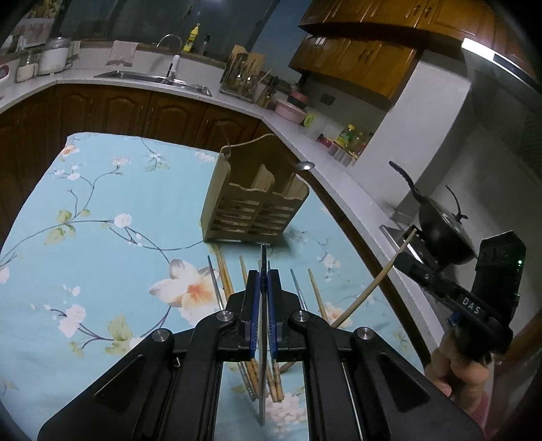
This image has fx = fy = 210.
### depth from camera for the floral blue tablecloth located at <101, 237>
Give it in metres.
0.245 metres

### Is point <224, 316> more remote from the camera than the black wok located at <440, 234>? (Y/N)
N

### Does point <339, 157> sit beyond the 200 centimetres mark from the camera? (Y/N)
N

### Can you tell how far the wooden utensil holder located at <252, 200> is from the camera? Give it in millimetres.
311 millimetres

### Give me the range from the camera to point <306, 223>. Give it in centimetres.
52.9 centimetres

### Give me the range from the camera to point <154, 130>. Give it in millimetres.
1076 millimetres

